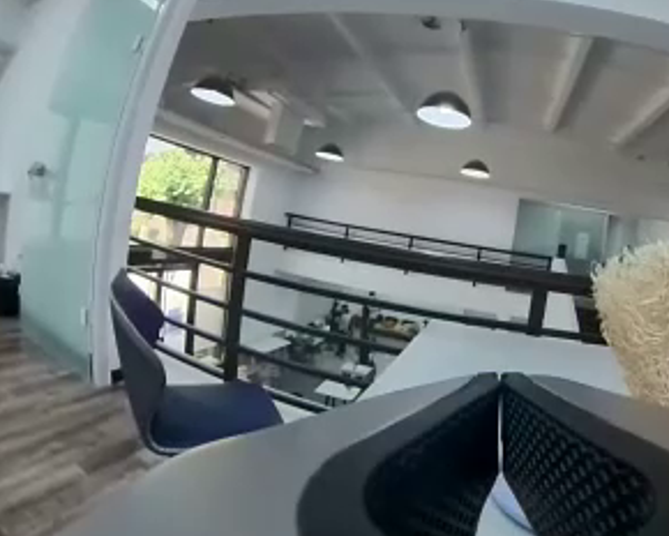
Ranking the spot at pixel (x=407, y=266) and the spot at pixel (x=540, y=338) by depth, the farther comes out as the spot at pixel (x=407, y=266).
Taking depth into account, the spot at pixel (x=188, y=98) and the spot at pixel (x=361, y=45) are eight feet apart.
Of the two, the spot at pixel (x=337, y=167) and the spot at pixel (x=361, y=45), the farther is the spot at pixel (x=337, y=167).
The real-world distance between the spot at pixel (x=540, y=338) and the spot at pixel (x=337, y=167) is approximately twenty-two feet.
